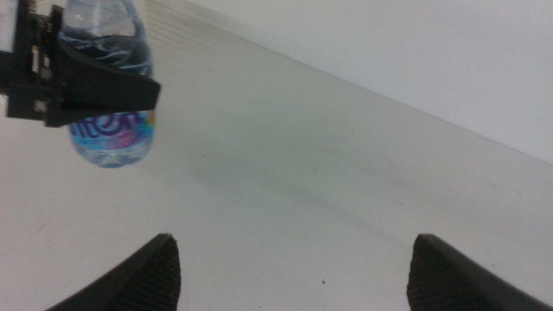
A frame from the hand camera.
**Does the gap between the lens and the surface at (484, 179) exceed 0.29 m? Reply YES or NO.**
YES

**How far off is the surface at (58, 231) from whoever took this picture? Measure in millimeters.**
It's 430 mm away.

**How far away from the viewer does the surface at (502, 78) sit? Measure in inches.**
Roughly 20.3 in from the viewpoint.

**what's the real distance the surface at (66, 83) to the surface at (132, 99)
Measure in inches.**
About 1.7 in, straight-line.

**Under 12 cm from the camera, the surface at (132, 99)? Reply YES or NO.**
NO

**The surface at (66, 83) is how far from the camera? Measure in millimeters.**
249 mm from the camera.

